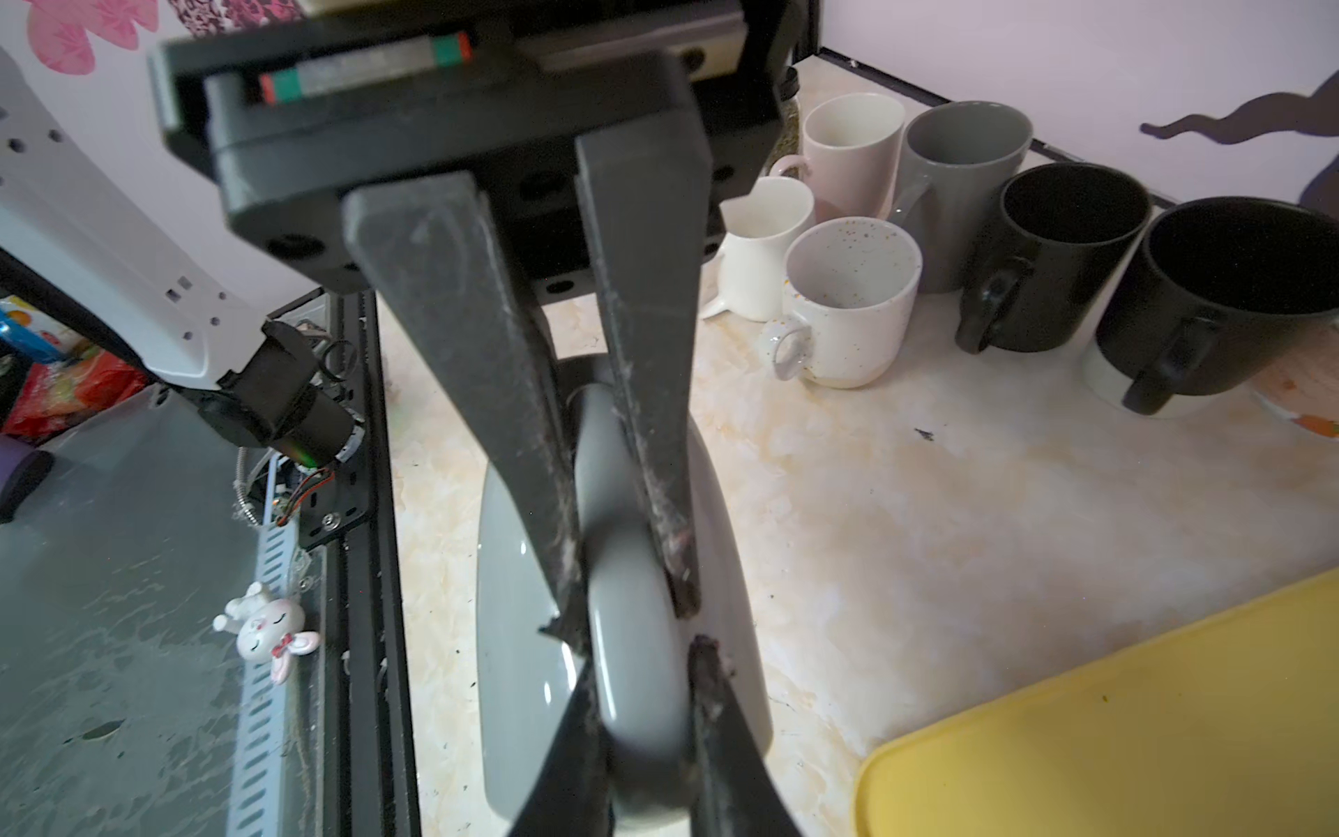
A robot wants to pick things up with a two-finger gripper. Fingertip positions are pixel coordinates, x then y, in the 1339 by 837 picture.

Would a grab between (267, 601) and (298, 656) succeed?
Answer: No

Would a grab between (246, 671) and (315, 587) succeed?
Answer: Yes

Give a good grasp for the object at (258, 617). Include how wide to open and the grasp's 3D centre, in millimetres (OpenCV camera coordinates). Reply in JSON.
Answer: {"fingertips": [[250, 663], [313, 589]], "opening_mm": 60, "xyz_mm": [-290, 170, 370]}

